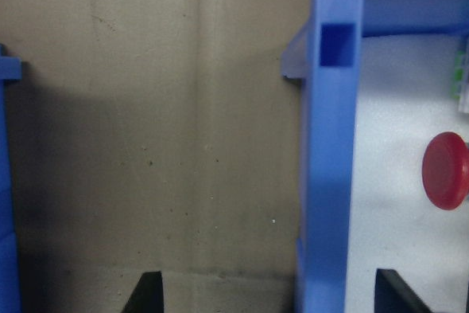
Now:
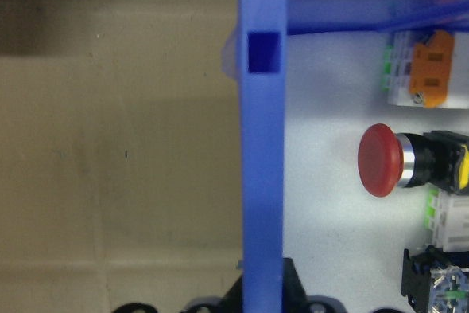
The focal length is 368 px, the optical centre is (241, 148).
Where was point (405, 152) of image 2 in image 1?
moved
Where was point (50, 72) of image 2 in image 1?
out of view
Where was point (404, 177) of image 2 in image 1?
moved
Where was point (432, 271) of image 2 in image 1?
out of view
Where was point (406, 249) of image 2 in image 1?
moved
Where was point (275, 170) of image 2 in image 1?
moved
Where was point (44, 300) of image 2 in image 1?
out of view
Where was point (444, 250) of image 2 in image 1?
out of view
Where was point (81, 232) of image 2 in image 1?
out of view
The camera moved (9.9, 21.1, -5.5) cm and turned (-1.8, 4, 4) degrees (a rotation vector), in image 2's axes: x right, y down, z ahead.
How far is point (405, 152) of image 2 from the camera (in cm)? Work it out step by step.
Match in image 1: it moved, so can't triangulate
Estimated depth ~ 18.6 cm
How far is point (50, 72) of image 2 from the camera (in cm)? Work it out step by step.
Match in image 1: out of view, so can't triangulate
Estimated depth ~ 31.7 cm
